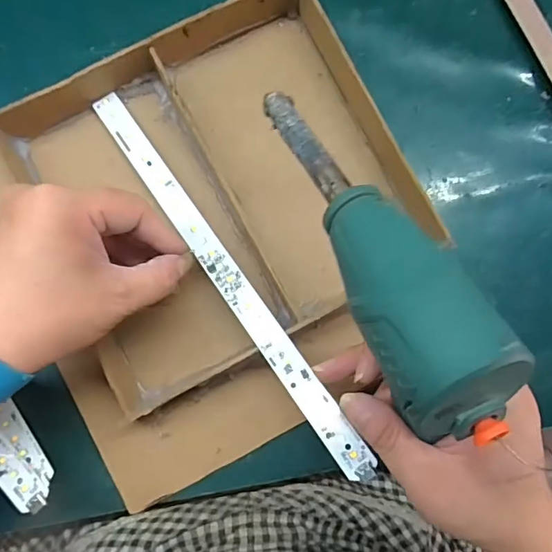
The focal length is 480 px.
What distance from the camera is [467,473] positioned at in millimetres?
209

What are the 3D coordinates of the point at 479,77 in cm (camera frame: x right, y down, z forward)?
(14.6, -14.2, 34.4)

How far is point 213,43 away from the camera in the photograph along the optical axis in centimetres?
33.4

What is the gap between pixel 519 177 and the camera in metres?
0.337

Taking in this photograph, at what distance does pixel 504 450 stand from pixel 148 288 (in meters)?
0.181

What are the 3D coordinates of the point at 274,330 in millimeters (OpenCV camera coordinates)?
(-1, 32, 279)

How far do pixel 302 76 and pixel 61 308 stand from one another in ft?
0.741

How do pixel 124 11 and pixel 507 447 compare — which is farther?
pixel 124 11

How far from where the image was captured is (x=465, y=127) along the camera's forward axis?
0.341 m

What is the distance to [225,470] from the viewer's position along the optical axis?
0.995ft

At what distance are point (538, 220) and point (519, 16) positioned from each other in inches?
5.83

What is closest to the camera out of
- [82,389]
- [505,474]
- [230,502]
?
[505,474]

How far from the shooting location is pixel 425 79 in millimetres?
344

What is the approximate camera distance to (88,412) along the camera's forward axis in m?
0.302

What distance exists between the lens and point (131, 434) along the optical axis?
0.300 m

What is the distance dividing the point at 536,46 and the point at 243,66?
20.9cm

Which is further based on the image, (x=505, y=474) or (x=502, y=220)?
(x=502, y=220)

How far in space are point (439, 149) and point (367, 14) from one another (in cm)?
11.2

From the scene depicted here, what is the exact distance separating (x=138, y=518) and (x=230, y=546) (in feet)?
0.239

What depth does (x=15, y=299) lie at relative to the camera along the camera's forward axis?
20.7 cm

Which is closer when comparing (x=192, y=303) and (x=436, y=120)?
(x=192, y=303)

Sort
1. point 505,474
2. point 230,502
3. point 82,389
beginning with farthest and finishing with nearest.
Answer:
point 230,502
point 82,389
point 505,474

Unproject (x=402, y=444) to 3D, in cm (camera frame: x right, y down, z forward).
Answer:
(5.8, 7.7, 21.9)
